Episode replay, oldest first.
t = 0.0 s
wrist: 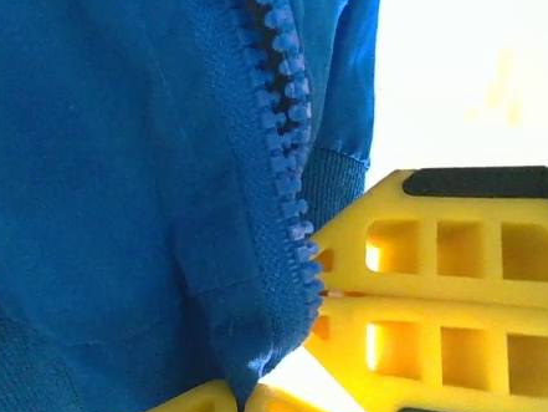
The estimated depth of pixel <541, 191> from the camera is nine centimetres.
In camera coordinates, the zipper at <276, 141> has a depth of seven centimetres.
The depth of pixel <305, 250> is eight centimetres.
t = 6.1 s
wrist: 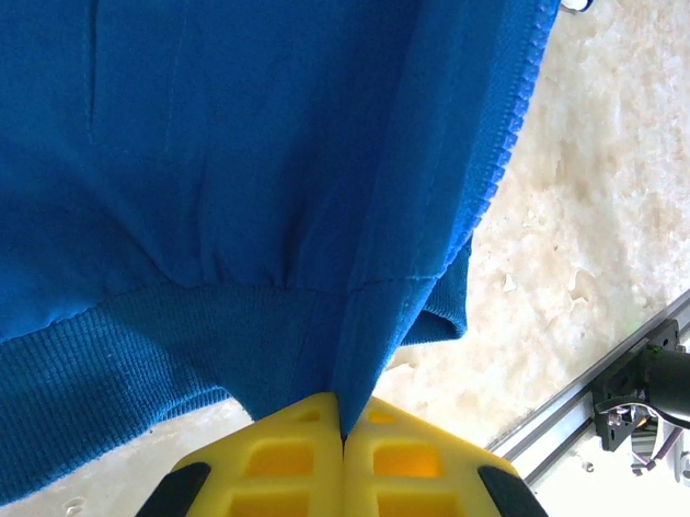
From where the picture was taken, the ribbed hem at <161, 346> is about fifteen centimetres away.
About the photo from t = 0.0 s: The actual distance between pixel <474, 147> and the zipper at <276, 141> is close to twenty-five centimetres.
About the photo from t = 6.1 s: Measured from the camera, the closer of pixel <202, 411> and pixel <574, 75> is pixel <202, 411>.
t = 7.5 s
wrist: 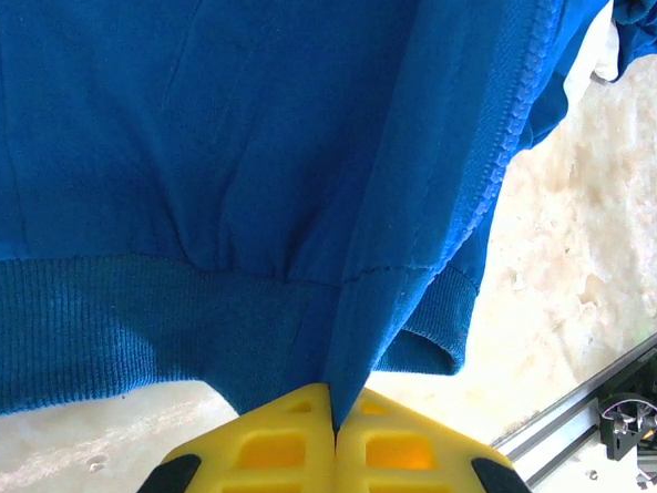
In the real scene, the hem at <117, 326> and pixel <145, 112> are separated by seven centimetres, point to point.
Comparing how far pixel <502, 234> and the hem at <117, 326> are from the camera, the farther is pixel <502, 234>.
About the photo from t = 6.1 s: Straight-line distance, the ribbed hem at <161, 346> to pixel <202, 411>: four centimetres.
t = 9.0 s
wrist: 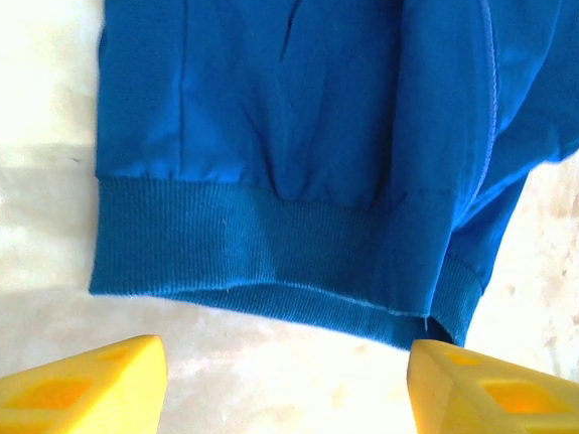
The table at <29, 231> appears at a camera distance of fifteen centimetres.
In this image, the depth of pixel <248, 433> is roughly nineteen centimetres.
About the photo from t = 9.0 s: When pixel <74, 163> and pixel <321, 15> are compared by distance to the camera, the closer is pixel <74, 163>.
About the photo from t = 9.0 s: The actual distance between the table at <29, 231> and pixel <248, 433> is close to fourteen centimetres.
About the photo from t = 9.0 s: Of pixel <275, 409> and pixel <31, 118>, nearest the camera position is pixel <31, 118>.
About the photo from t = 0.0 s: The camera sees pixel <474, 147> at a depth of thirty centimetres.
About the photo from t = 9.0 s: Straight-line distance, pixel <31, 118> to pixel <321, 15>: thirteen centimetres.
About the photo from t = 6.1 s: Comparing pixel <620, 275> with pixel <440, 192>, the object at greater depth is pixel <620, 275>.
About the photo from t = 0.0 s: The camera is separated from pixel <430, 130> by twenty-six centimetres.
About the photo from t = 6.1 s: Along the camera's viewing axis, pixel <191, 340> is fifteen centimetres out.
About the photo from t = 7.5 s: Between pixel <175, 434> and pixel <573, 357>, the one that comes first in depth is pixel <175, 434>.
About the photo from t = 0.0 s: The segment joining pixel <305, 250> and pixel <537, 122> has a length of thirty-three centimetres.
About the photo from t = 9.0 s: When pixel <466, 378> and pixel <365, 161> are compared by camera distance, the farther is pixel <365, 161>.
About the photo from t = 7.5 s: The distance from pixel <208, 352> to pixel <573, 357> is thirty-one centimetres.
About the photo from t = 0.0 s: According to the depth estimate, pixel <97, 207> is nine centimetres from the camera.
